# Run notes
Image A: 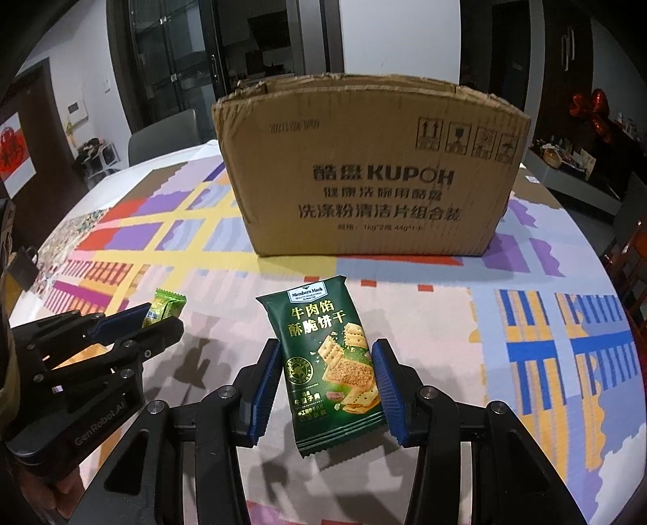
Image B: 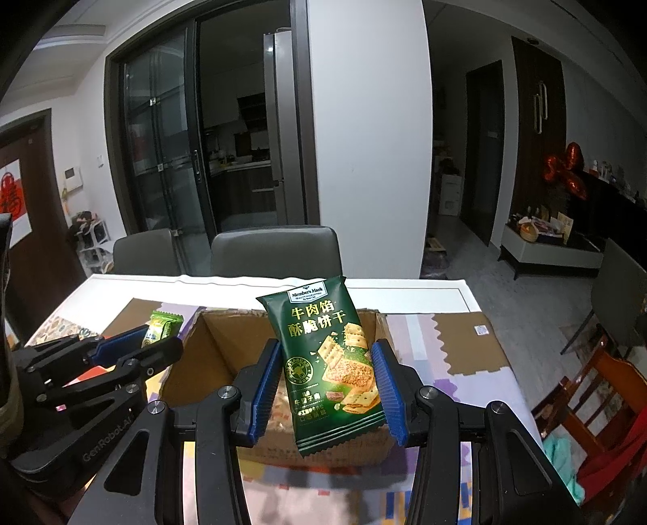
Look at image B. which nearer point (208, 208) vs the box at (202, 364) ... The box at (202, 364)
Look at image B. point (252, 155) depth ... 328.8 cm
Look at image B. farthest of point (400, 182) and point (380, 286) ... Point (400, 182)
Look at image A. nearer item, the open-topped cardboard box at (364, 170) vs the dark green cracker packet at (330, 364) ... The dark green cracker packet
